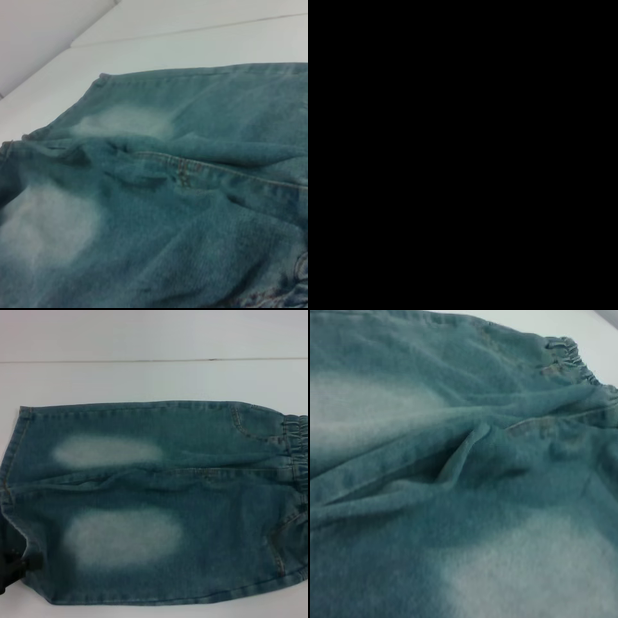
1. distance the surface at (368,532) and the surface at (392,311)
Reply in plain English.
Roughly 26.3 centimeters in a straight line.
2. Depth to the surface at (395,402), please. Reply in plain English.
The surface at (395,402) sits about 37.0 centimeters away.
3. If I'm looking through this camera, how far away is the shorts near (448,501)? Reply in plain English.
Its depth is about 31.4 centimeters.
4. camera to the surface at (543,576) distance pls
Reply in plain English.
Its depth is about 31.1 centimeters.
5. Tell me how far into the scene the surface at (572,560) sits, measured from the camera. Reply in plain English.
Its depth is about 33.8 centimeters.
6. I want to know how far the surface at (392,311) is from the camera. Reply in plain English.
Looks like 46.7 centimeters.
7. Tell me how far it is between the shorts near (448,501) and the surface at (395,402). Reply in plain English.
It's about 9.0 centimeters.
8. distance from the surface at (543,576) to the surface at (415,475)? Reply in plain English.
I'd say 8.9 centimeters.
